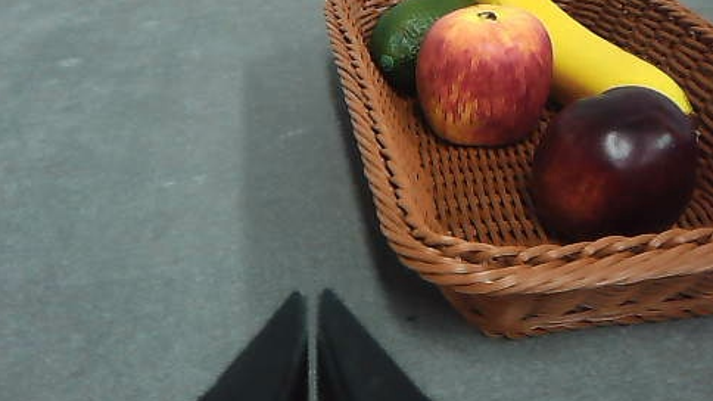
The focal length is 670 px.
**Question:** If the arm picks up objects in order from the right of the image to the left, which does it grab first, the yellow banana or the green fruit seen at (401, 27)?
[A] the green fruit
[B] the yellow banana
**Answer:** [B]

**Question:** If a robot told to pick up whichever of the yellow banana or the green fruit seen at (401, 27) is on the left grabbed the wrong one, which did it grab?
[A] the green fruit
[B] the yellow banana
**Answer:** [B]

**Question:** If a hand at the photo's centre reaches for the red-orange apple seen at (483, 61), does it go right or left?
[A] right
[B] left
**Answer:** [A]

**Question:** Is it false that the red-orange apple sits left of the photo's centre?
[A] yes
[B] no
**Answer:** [A]

